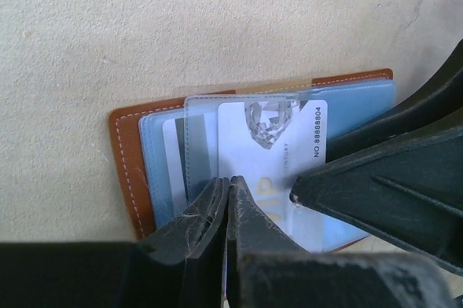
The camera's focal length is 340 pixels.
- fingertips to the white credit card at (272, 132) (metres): 0.031
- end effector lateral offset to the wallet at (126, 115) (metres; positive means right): -0.040
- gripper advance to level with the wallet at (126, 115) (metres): 0.013
